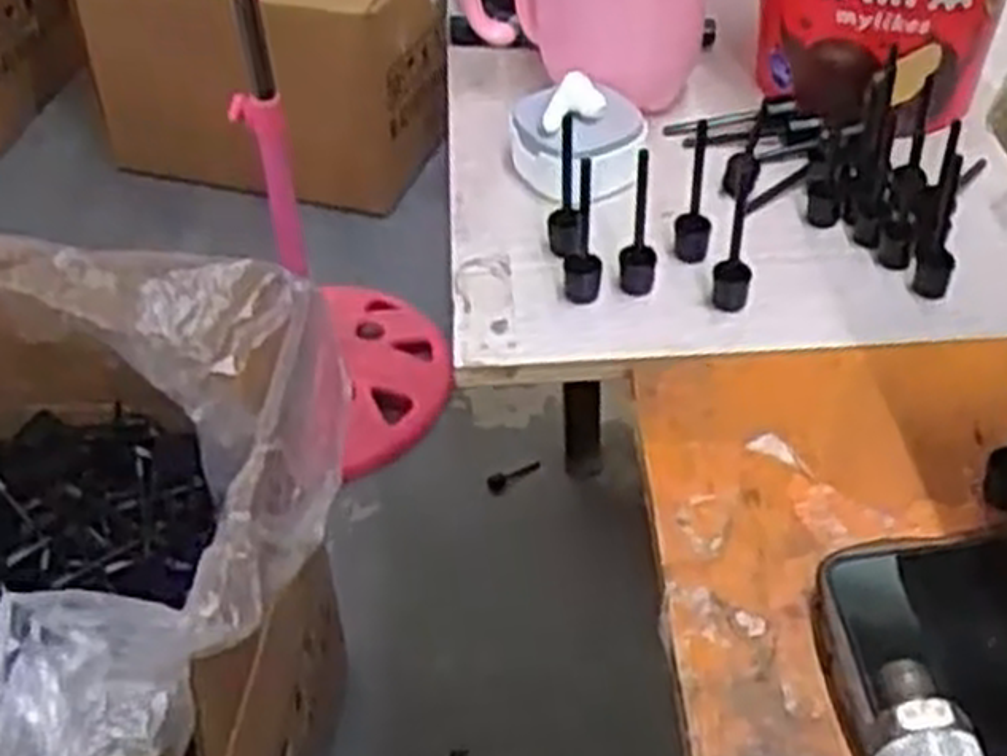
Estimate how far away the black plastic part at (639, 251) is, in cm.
48.3
